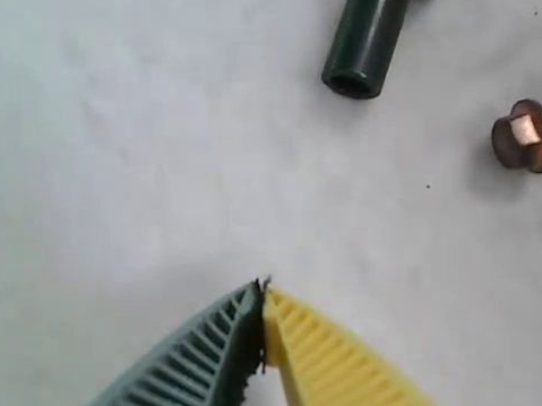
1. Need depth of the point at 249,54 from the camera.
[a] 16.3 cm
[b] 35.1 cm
a
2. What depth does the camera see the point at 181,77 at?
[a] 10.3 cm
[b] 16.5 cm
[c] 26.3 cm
b
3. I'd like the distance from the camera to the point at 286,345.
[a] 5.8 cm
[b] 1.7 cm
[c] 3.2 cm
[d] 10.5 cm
d
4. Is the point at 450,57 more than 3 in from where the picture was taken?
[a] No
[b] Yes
b
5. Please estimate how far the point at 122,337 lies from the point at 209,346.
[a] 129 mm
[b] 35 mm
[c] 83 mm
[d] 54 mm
d
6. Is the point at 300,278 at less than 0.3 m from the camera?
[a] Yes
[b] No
a
